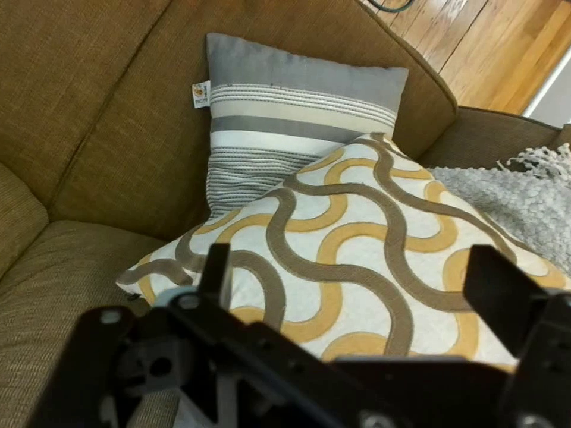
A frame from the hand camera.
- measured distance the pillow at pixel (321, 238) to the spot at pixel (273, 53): 36.1cm
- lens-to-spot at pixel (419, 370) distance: 9.5cm
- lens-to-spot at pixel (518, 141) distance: 74.7cm
